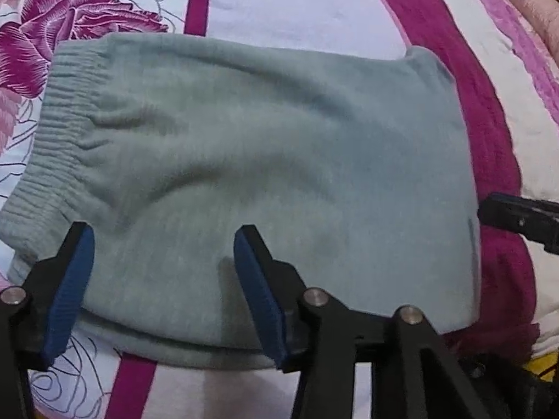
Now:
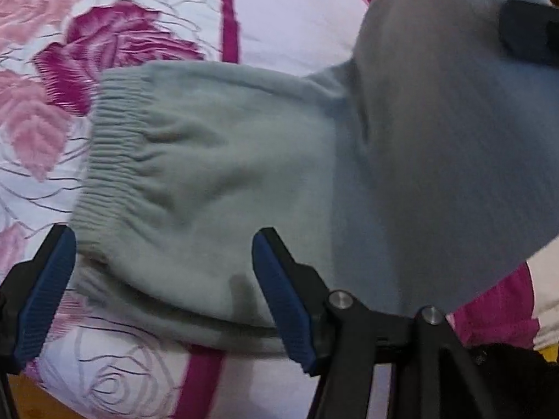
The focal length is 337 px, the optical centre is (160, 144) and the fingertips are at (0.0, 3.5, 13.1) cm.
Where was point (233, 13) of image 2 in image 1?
out of view
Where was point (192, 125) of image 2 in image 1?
[147, 108]
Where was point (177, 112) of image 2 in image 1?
[131, 93]
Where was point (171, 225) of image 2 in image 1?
[112, 222]
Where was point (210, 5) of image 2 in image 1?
out of view
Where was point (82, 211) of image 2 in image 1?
[18, 201]
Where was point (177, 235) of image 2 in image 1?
[118, 233]
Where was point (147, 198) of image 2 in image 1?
[88, 190]
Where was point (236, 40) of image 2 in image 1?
[206, 9]
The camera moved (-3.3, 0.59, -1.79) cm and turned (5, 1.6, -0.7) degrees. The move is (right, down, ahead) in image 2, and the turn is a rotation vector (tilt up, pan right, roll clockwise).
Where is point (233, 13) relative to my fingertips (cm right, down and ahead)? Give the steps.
In image 1: out of view, so can't triangulate
Depth by eye ~ 27.4 cm
Right of the camera ~ 6.4 cm
Down from the camera ~ -11.5 cm
Offset = (right, down, depth) - fingertips = (6.4, -11.5, 27.4) - (0.0, 3.5, 13.1) = (6.4, -15.0, 14.3) cm
Between the fingers? no
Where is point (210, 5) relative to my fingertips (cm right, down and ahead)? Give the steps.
In image 1: out of view, so can't triangulate
Depth by eye ~ 27.1 cm
Right of the camera ~ 4.3 cm
Down from the camera ~ -12.0 cm
Offset = (right, down, depth) - fingertips = (4.3, -12.0, 27.1) - (0.0, 3.5, 13.1) = (4.3, -15.5, 14.0) cm
Between the fingers? no
